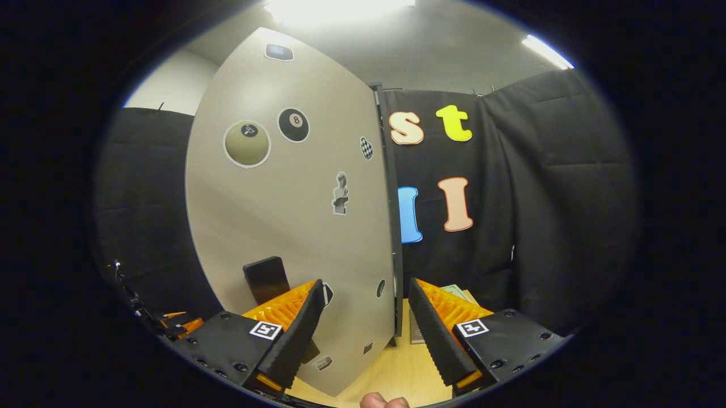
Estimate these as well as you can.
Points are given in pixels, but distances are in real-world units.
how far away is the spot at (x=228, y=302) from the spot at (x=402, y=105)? 1140 mm
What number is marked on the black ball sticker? The black ball sticker is marked with the number 8.
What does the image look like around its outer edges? The outer edges are black, leaving a rounded, fisheye-style view in the middle.
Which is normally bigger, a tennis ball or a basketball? A basketball.
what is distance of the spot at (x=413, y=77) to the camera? 843 mm
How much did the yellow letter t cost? The photo can't tell me that.
